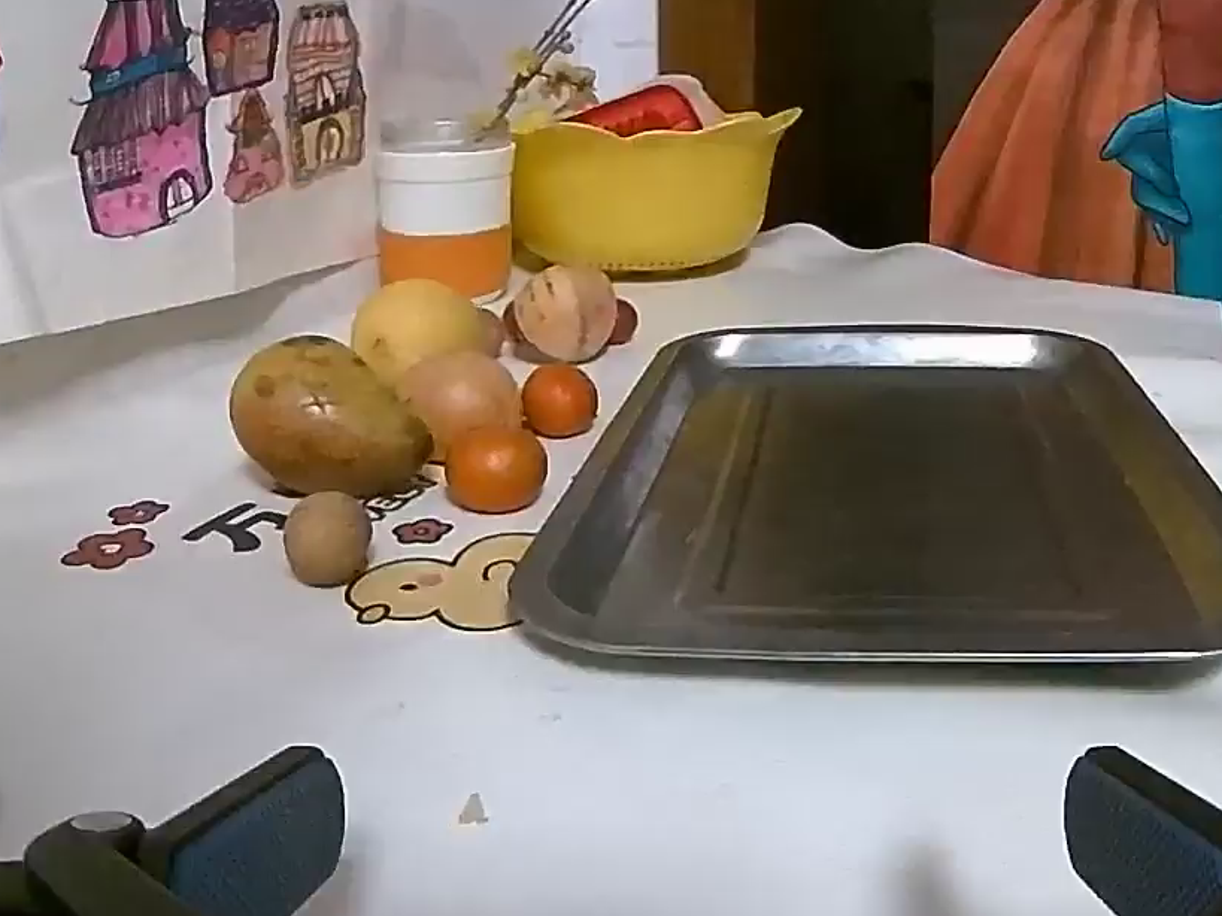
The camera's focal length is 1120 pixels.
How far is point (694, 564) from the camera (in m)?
0.331
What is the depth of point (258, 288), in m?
0.555
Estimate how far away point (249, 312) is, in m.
0.553
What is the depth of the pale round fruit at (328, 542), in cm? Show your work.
Actual size: about 2.7 cm
Opposite edges: (328, 493), (328, 587)
Size in pixels = 587 - 493 = 94 px
Distance from the camera = focal length * actual size / size in pixels = 1120 * 2.7 / 94 = 32.2 cm
